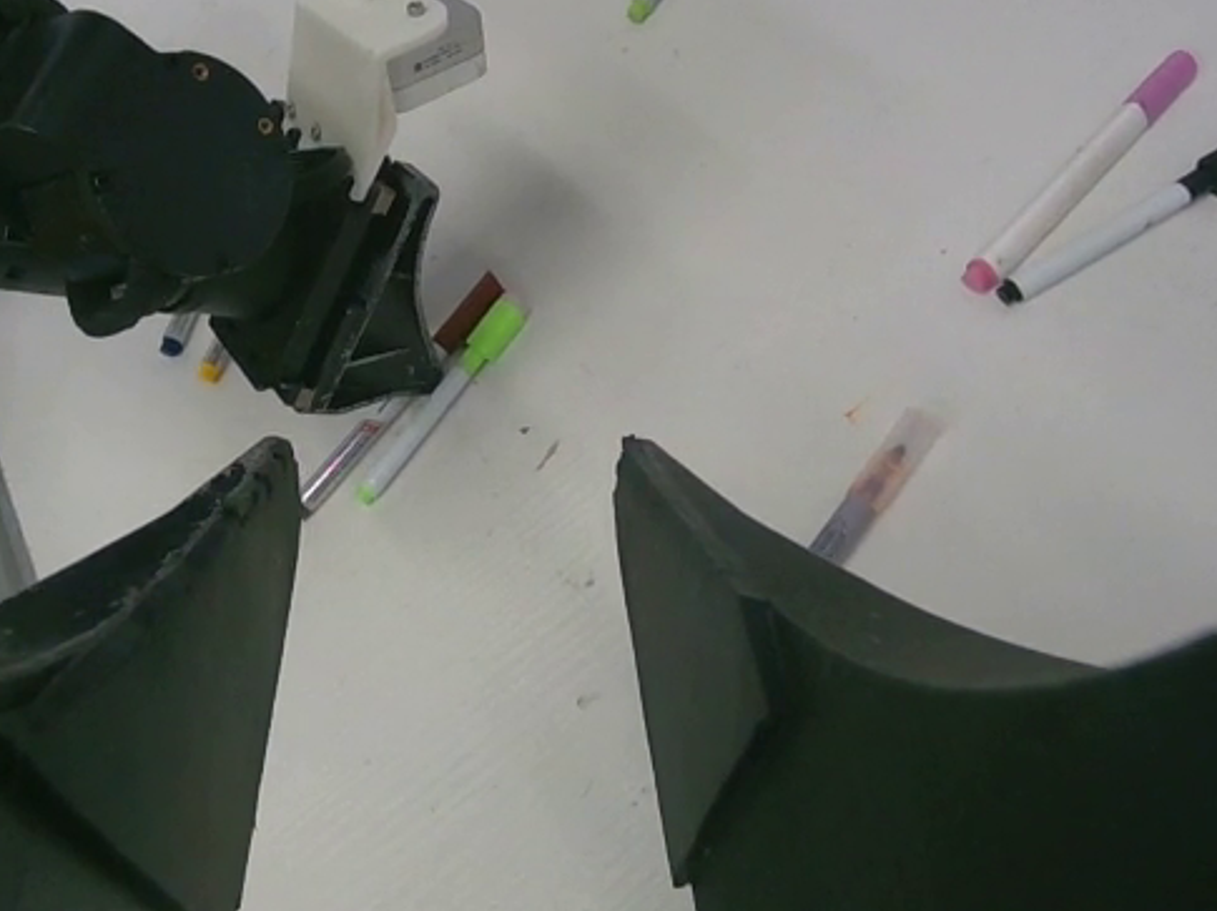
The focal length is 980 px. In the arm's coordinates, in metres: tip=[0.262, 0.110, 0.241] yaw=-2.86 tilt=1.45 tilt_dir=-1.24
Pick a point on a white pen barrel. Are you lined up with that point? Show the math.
White pen barrel: pixel (1163, 204)
Spot straight below the gripper: (725, 723)
Error right in the image ≈ 0.177 m
Error up in the image ≈ 0.159 m
Image right, in the arm's axes = (cos(yaw), sin(yaw)) = (cos(-2.86), sin(-2.86)) = (-0.961, -0.278)
Image up, in the arm's axes = (-sin(yaw), cos(yaw)) = (0.278, -0.961)
Move = error right × image right + error up × image up = 0.177 × (-0.961, -0.278) + 0.159 × (0.278, -0.961) = (-0.126, -0.202) m
Target = tip + move = (0.262, 0.110) + (-0.126, -0.202) = (0.136, -0.092) m
Distance to move = √((-0.126)² + (-0.202)²) = 0.238 m
Lined up (within 0.02 m)? 0.238 ≥ 0.02, so no
